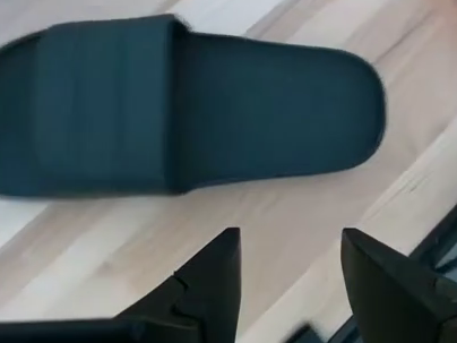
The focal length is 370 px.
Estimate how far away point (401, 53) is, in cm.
25.7
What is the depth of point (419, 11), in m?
0.260
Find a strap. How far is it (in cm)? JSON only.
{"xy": [103, 61], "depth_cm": 17.1}
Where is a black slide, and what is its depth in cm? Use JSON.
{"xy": [131, 105], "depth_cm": 16.9}
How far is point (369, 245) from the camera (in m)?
0.091
